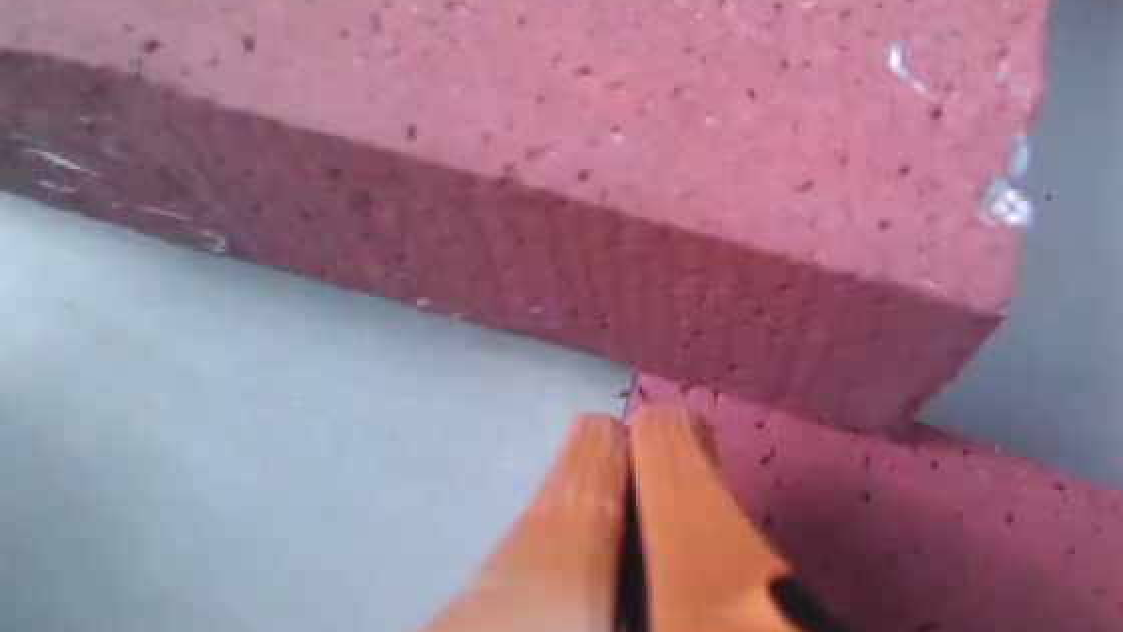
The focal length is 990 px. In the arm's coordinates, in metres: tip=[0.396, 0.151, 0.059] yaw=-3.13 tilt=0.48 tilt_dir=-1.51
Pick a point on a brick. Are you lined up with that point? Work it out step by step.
Brick: at (1079, 614)
Spot straight below the gripper: (636, 430)
Error right in the image ≈ 0.066 m
Error up in the image ≈ -0.022 m
Image right, in the arm's axes = (cos(yaw), sin(yaw)) = (cos(-3.13), sin(-3.13)) = (-1.000, -0.012)
Image up, in the arm's axes = (-sin(yaw), cos(yaw)) = (0.012, -1.000)
Move = error right × image right + error up × image up = 0.066 × (-1.000, -0.012) + (-0.022) × (0.012, -1.000) = (-0.066, 0.021) m
Goal = tip + move = (0.396, 0.151) + (-0.066, 0.021) = (0.330, 0.172) m
Length of the move = √((-0.066)² + 0.021²) = 0.069 m
Lined up (within 0.02 m)? 0.069 ≥ 0.02, so no
